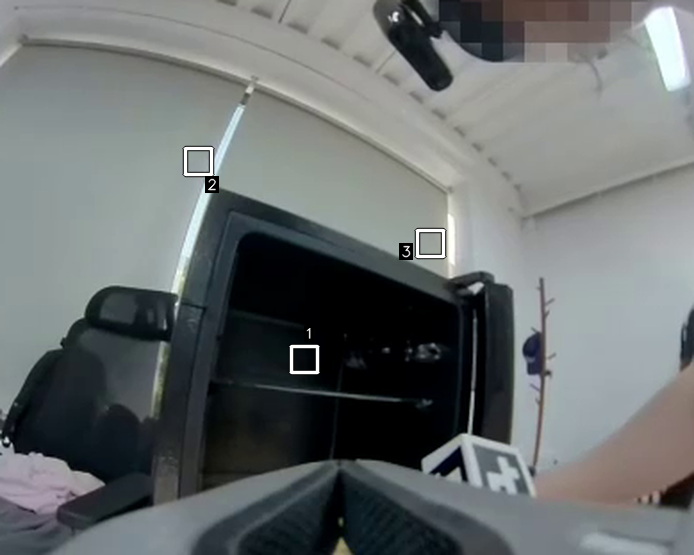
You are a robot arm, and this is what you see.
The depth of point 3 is 2.0 meters.
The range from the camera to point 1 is 0.5 meters.
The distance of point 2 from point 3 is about 1.6 meters.
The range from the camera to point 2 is 1.3 meters.
